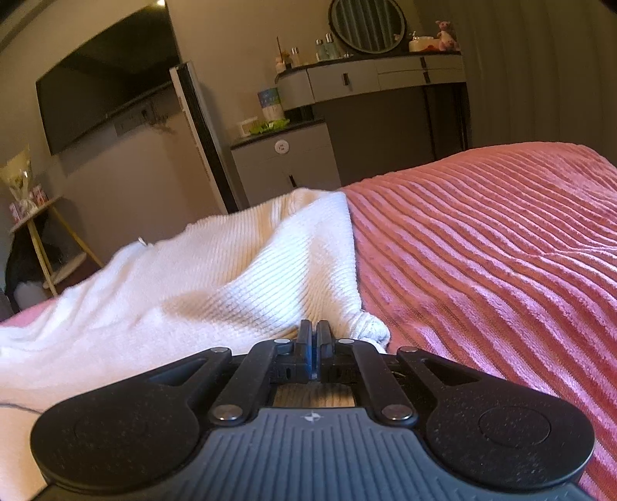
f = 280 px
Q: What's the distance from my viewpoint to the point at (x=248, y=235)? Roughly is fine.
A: 25 centimeters
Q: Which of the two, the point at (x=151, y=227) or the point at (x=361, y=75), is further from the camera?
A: the point at (x=151, y=227)
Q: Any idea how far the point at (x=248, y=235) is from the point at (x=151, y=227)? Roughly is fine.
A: 161 centimeters
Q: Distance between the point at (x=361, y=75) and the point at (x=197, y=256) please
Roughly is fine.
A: 110 centimeters
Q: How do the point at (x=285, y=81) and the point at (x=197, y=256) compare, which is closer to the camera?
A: the point at (x=197, y=256)
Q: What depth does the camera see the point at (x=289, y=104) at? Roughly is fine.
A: 112 centimeters
